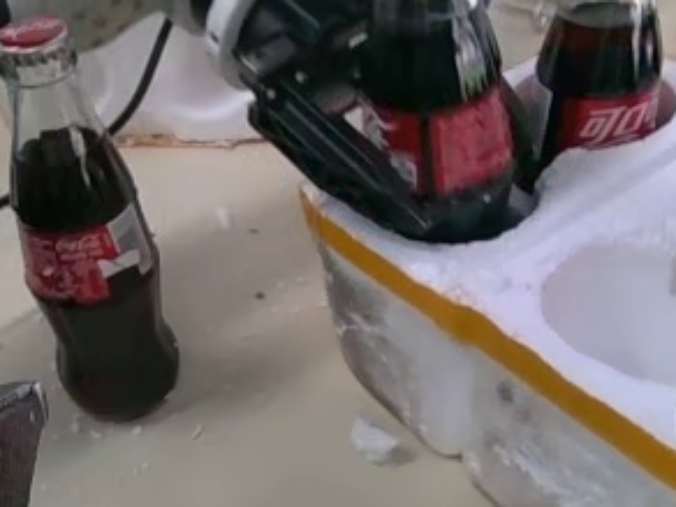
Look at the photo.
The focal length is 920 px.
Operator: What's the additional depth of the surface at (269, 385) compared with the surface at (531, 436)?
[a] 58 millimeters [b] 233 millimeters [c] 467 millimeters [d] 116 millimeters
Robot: [d] 116 millimeters
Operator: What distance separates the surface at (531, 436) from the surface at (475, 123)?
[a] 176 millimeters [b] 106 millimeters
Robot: [b] 106 millimeters
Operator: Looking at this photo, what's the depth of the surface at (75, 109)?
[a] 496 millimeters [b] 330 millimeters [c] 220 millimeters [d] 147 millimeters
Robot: [b] 330 millimeters
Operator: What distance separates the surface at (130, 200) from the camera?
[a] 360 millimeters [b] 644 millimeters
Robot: [a] 360 millimeters
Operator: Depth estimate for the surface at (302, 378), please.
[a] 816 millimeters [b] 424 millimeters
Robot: [b] 424 millimeters
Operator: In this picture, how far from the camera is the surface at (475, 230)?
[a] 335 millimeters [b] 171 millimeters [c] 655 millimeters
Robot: [a] 335 millimeters
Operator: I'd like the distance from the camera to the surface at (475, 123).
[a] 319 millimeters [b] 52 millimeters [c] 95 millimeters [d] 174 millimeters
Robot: [a] 319 millimeters
